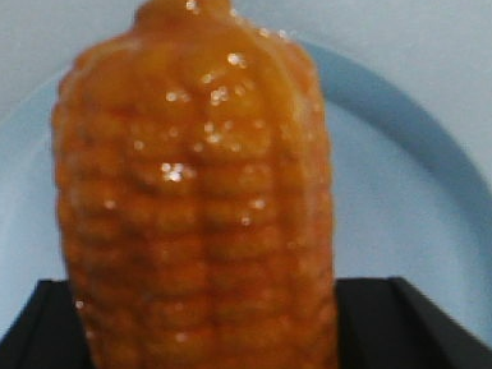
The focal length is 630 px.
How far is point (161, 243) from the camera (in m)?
0.082
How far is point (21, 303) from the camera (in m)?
0.210
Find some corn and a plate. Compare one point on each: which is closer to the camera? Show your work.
Corn: at (191, 137), depth ≈ 8.1 cm
Plate: at (417, 216), depth ≈ 20.6 cm
Depths: 8.1 < 20.6
Closer: corn
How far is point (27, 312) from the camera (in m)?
0.100
